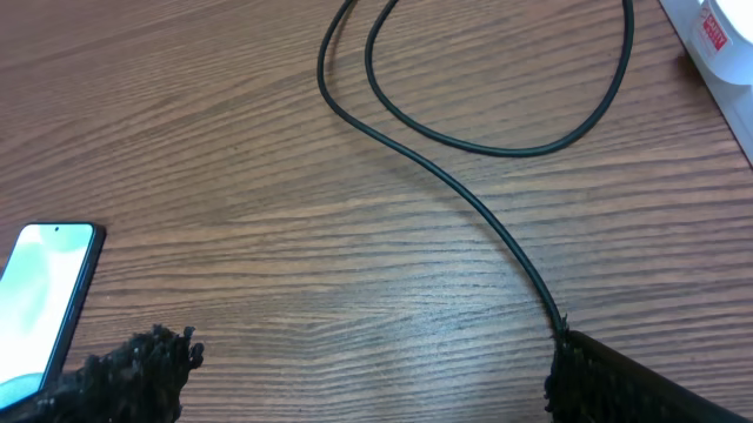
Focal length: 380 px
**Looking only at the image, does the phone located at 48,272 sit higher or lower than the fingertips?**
higher

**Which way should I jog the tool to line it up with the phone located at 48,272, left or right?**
left

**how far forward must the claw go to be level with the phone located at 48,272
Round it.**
6 in

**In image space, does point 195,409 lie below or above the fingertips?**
below

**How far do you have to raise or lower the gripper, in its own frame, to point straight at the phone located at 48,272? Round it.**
3 in down

